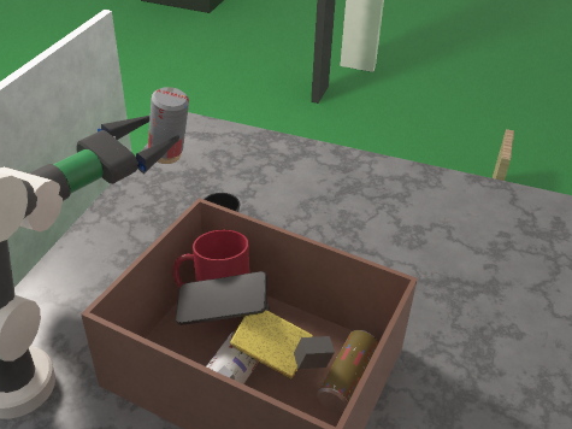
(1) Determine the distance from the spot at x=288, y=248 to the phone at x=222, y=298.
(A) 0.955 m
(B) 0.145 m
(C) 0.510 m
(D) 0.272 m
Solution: B
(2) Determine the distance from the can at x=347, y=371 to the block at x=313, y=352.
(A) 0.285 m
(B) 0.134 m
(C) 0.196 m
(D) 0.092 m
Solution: D
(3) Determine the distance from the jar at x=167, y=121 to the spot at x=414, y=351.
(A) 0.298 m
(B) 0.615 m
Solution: B
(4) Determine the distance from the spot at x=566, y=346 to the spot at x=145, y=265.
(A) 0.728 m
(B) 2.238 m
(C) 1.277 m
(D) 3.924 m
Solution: A
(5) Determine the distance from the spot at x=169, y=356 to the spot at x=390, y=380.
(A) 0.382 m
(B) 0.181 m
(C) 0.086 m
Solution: A
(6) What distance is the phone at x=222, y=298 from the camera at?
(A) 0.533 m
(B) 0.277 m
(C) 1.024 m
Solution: C
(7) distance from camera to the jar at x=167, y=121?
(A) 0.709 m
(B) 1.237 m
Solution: B
